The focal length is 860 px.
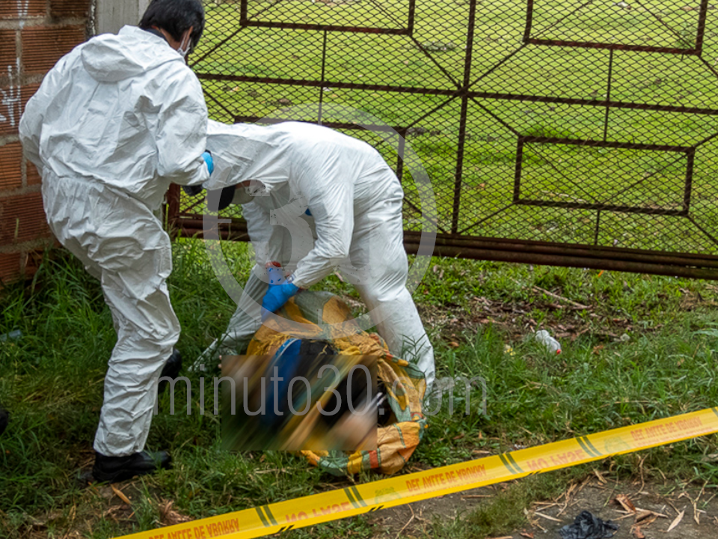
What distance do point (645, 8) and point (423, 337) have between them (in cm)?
197

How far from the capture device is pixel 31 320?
4312 mm

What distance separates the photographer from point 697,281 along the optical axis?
559 cm

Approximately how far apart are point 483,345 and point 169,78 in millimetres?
2161

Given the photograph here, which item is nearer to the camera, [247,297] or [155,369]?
[155,369]

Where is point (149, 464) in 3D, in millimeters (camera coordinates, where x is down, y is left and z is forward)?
(781, 838, 3422)

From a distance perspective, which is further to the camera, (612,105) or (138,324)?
(612,105)

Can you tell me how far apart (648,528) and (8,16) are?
3685 millimetres

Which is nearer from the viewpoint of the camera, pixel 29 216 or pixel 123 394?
pixel 123 394

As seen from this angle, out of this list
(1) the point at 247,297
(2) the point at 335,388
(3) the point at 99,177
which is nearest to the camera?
(3) the point at 99,177

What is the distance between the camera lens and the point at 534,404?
3987mm

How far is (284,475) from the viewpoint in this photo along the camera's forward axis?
11.3 ft

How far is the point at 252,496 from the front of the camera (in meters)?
3.34

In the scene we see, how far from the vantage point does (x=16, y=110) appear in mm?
4316

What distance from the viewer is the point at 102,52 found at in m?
3.05

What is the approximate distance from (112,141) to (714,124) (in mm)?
6097

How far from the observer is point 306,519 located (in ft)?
10.2

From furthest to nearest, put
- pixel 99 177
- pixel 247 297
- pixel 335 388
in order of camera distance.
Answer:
pixel 247 297 > pixel 335 388 > pixel 99 177

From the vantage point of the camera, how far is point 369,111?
525 centimetres

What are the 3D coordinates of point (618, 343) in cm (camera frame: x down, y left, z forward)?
(40, -139, 470)

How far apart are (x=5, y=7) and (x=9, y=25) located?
0.28 feet

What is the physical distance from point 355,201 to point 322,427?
1031 millimetres

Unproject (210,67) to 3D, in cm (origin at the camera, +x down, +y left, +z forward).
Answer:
(-114, 84, 483)
